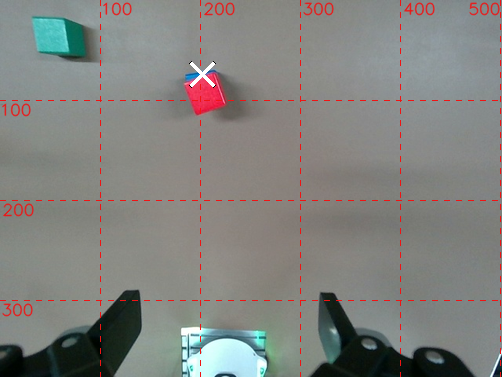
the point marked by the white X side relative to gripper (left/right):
left
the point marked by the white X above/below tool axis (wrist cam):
up 204mm
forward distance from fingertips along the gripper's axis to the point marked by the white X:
340mm
